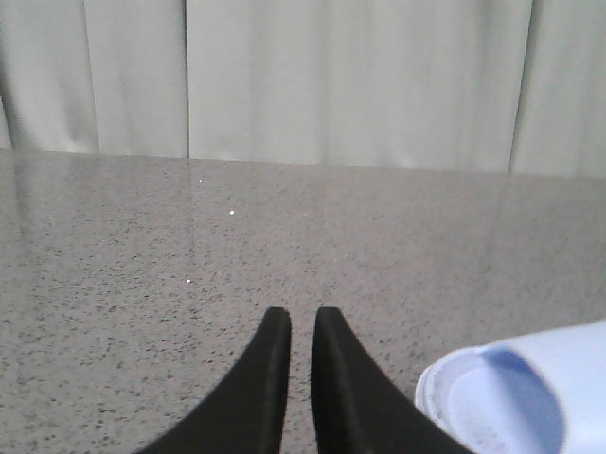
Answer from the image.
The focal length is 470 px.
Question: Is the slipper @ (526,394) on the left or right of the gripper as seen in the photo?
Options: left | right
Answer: right

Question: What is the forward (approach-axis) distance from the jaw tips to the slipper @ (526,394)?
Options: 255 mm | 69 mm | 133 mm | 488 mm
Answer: 69 mm

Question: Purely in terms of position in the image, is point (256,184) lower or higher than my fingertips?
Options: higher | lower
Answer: higher

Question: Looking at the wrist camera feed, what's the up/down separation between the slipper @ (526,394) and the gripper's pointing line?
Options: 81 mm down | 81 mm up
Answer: 81 mm down

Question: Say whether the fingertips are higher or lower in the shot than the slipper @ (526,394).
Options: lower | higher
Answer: higher

